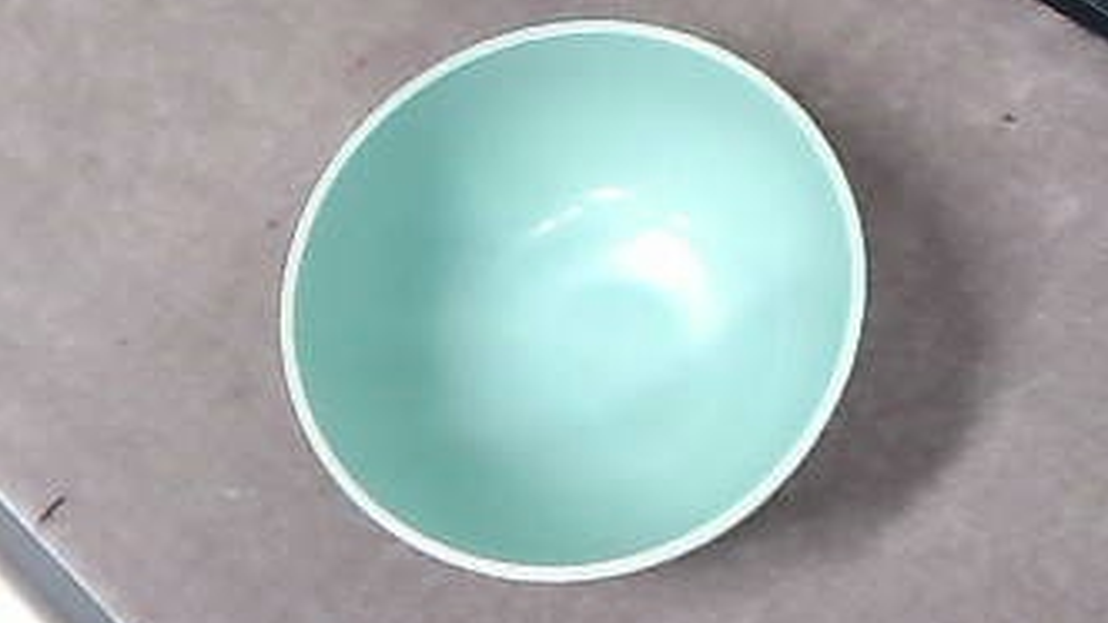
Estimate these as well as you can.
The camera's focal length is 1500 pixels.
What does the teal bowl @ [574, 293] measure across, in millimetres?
118

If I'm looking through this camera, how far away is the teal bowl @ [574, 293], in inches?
14

